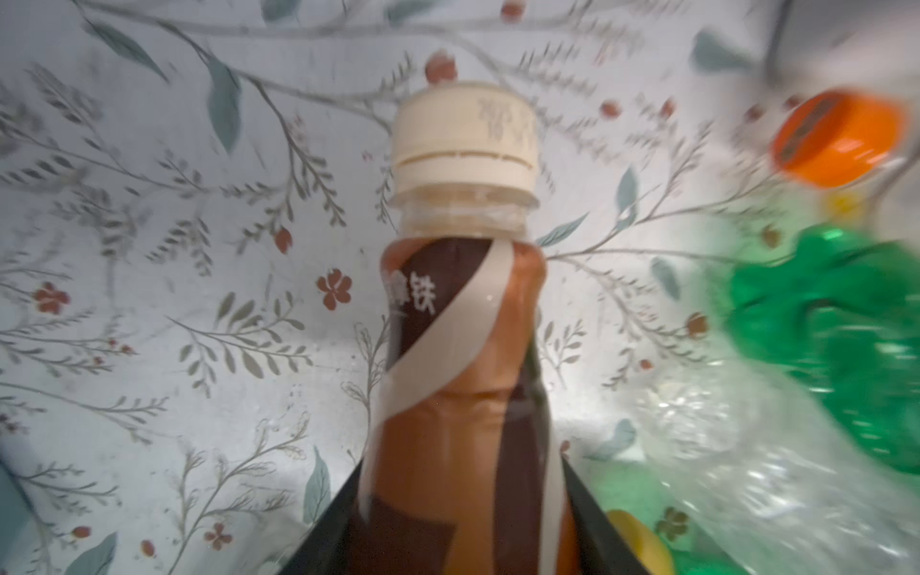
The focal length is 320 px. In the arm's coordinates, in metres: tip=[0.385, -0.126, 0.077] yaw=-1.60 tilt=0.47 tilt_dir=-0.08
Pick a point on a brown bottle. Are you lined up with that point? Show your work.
Brown bottle: at (461, 508)
Going straight down, the gripper lands at: (453, 402)
Error right in the image ≈ 0.000 m
Error up in the image ≈ 0.015 m, after correcting for the viewing angle (in raw pixels, the point is below the landing spot)
Image right, in the arm's axes = (cos(yaw), sin(yaw)) = (cos(-1.60), sin(-1.60)) = (-0.029, -1.000)
Image up, in the arm's axes = (-sin(yaw), cos(yaw)) = (1.000, -0.029)
Move = error right · image right + error up · image up = 0.000 · (-0.029, -1.000) + 0.015 · (1.000, -0.029) = (0.015, 0.000) m
Target = tip + move = (0.385, -0.126) + (0.015, 0.000) = (0.400, -0.126) m
Distance to move = √(0.015² + 0.000²) = 0.015 m
Lined up (within 0.02 m)? 0.015 < 0.02, so yes
